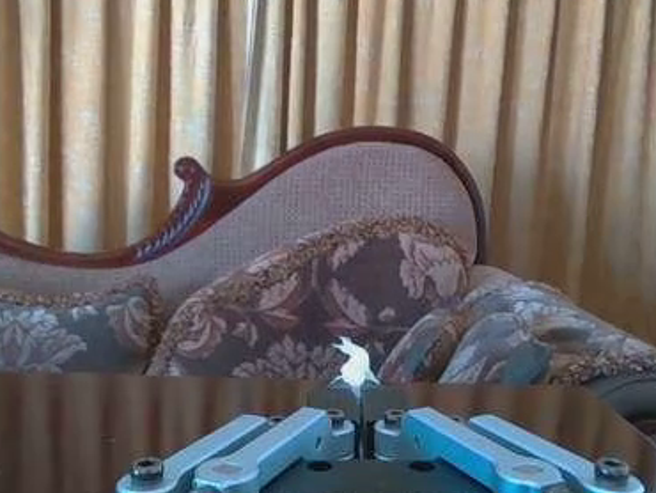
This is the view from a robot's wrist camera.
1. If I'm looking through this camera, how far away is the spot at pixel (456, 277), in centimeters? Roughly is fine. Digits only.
164
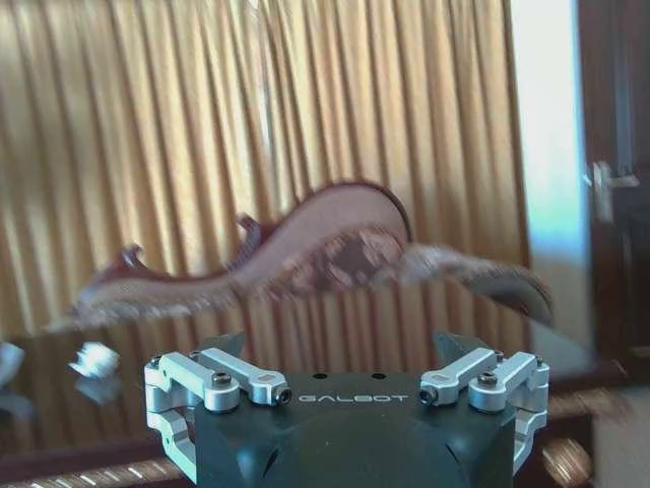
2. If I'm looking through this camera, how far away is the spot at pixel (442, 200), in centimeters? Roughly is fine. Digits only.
259
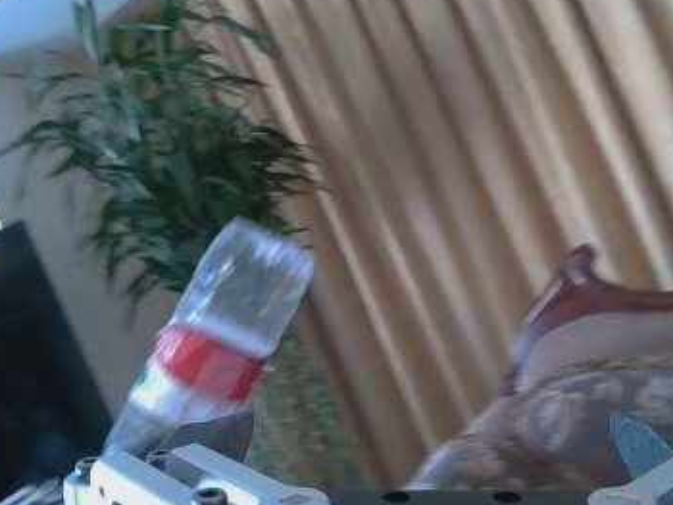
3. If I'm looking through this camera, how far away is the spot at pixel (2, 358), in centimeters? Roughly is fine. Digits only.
244
